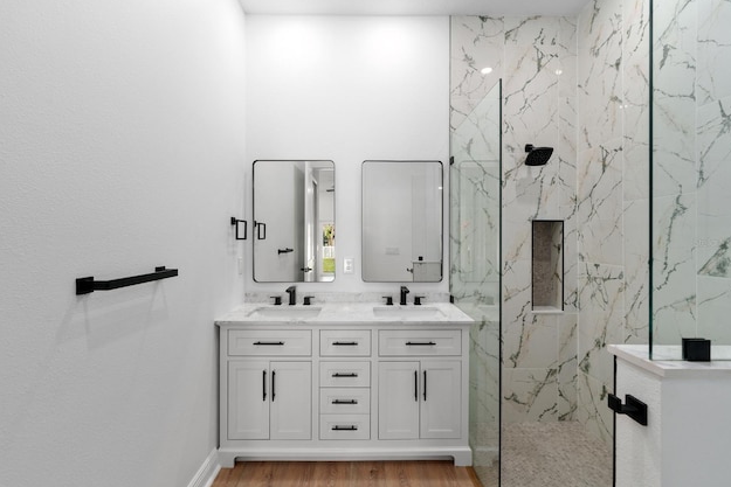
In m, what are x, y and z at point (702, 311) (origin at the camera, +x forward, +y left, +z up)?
(0.99, -0.87, -0.18)

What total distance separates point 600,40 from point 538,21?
19.2 inches

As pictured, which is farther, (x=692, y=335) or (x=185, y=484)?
(x=185, y=484)

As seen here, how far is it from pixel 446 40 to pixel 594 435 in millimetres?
3029

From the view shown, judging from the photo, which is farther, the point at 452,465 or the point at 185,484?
the point at 452,465

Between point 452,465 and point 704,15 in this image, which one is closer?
point 704,15

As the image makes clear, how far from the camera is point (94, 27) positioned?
3.91 feet

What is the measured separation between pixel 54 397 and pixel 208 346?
115 centimetres

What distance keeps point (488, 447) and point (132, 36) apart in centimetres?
247

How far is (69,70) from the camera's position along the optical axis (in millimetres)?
1092

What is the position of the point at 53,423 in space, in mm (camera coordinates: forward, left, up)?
(1035, 849, -489)

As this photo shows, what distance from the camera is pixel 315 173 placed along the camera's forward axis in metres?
2.86

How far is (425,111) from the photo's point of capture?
9.43 feet

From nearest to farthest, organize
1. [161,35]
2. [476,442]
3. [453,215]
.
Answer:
[161,35] < [476,442] < [453,215]

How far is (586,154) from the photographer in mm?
2782

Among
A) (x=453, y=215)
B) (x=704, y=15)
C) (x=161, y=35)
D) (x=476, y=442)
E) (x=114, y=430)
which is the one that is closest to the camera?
(x=704, y=15)

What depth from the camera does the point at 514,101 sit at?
9.49 ft

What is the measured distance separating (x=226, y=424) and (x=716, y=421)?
227 cm

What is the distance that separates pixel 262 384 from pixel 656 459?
194 cm

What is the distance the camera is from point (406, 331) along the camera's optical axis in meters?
2.34

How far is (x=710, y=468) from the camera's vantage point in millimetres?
953

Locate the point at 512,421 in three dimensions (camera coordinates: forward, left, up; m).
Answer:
(2.88, -1.11, -1.34)

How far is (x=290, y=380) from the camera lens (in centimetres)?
233
